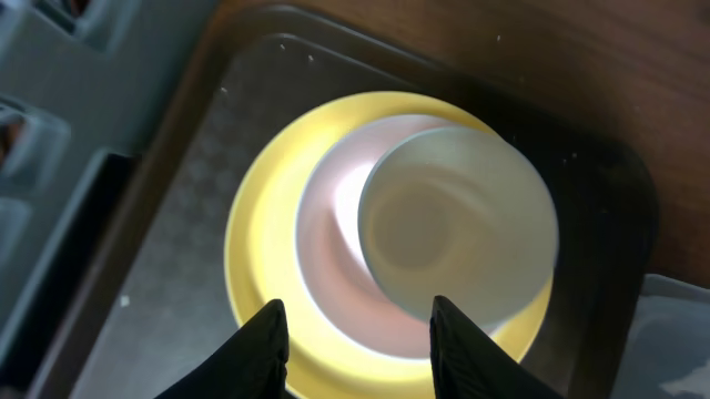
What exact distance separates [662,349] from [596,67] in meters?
0.187

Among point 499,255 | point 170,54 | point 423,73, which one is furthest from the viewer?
point 423,73

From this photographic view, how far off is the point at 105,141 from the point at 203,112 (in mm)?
57

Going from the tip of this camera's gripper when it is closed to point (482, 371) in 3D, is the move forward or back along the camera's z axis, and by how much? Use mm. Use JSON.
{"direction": "back", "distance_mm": 32}

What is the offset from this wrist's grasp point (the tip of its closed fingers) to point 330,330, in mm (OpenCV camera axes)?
(-12, 41, 111)

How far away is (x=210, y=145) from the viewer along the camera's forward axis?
22.2cm

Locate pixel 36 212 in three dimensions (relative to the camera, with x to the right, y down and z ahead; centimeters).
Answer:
(-14.6, 0.7, 16.5)

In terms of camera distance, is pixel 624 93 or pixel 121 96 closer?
pixel 121 96

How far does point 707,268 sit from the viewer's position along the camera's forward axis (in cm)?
23.4

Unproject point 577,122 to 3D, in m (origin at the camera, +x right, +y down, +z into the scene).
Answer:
(0.152, -0.051, 0.240)

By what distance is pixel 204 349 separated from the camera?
0.209 metres

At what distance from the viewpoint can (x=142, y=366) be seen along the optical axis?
0.206m

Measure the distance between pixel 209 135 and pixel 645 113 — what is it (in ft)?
0.955

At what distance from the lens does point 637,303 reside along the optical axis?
0.717ft

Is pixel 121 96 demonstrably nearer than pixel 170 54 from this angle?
Yes

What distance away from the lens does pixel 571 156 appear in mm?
235

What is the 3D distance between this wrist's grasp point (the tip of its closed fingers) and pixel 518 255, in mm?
78

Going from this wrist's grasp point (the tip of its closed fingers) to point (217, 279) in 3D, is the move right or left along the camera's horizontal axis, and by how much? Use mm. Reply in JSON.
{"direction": "left", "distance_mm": 79}

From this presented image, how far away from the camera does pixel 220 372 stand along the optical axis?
6.6cm

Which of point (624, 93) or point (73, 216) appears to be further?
point (624, 93)

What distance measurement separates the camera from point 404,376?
208 mm

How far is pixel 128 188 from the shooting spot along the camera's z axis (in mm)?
212

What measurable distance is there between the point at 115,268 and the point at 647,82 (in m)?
0.366

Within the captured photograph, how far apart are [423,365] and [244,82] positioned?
8.03 inches

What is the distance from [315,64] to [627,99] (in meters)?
0.214

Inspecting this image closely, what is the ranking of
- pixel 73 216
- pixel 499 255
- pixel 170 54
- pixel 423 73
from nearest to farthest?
pixel 499 255
pixel 73 216
pixel 170 54
pixel 423 73

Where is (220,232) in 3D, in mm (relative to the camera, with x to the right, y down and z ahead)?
(-79, 21, 217)
